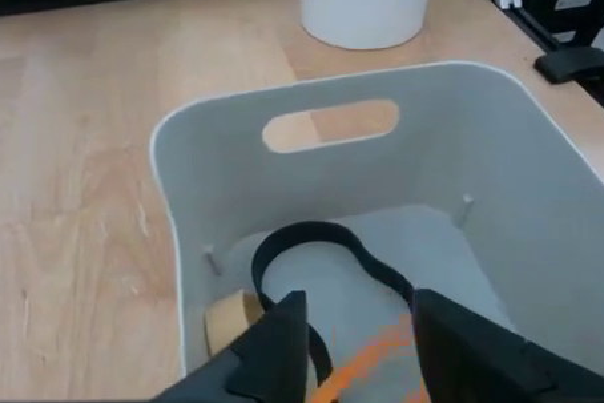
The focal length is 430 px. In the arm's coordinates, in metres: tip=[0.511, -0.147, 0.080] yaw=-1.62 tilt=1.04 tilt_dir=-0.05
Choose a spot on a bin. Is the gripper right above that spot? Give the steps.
Bin: at (580, 224)
Going straight down, the gripper lands at: (343, 399)
Error right in the picture: about 0.078 m
Error up in the picture: about 0.038 m
Picture right, in the arm's axes = (cos(yaw), sin(yaw)) = (cos(-1.62), sin(-1.62)) = (-0.049, -0.999)
Picture up, in the arm's axes = (-sin(yaw), cos(yaw)) = (0.999, -0.049)
Move = error right * picture right + error up * picture up = 0.078 * (-0.049, -0.999) + 0.038 * (0.999, -0.049) = (0.034, -0.080) m
Goal = tip + move = (0.511, -0.147) + (0.034, -0.080) = (0.545, -0.227) m
Distance to move = sqrt(0.034^2 + (-0.080)^2) = 0.087 m
Lined up (within 0.02 m)? 0.087 >= 0.02, so no
